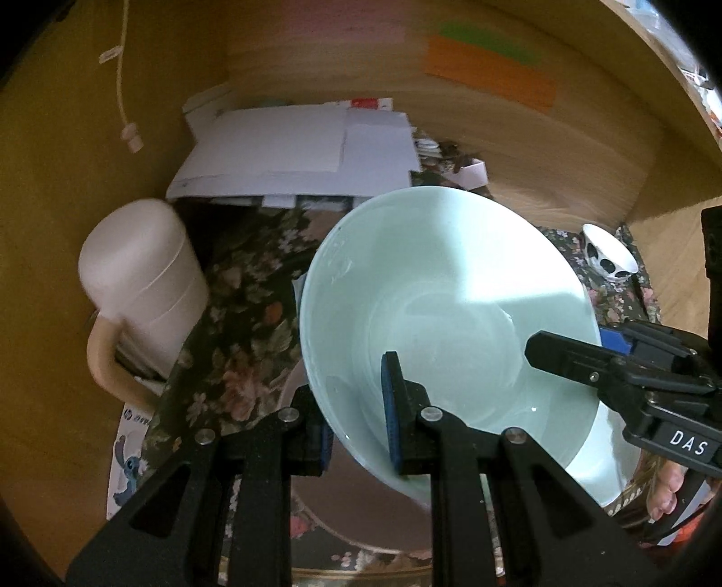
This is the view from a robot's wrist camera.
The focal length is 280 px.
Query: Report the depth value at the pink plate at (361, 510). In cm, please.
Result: 14.4 centimetres.
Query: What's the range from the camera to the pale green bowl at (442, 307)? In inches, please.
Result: 5.6 inches.
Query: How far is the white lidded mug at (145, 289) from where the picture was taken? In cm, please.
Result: 12.1 centimetres.
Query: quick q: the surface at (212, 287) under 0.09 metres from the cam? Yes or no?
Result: No.
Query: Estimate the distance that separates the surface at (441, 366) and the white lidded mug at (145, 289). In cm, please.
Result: 16.6 centimetres.
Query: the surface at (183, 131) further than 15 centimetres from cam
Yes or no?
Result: Yes.
